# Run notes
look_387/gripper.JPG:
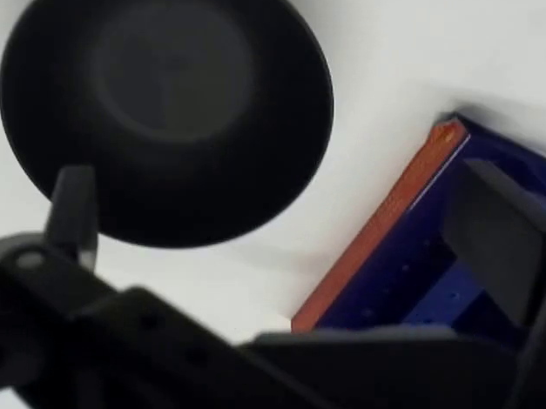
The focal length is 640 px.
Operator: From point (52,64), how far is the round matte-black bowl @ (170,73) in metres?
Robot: About 0.071 m.
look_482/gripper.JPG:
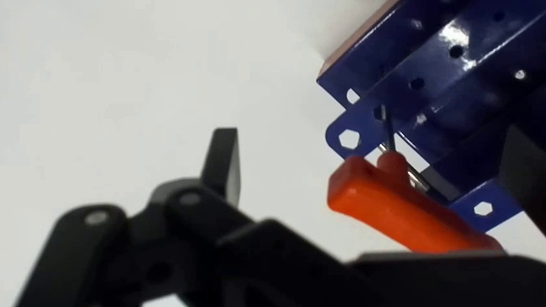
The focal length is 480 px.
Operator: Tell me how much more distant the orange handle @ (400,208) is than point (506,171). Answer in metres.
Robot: About 0.045 m.
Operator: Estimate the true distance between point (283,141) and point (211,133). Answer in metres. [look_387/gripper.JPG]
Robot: About 0.051 m.
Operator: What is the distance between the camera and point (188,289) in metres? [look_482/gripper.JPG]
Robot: About 0.117 m.
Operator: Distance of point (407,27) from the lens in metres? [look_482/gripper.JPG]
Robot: About 0.237 m.
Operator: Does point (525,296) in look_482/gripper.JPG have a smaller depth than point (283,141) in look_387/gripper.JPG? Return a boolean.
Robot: True
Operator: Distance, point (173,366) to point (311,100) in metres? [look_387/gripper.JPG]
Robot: About 0.285 m.
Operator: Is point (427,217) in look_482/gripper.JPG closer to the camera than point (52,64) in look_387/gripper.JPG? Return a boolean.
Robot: True
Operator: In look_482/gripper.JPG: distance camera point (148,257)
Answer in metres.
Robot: About 0.114 m.
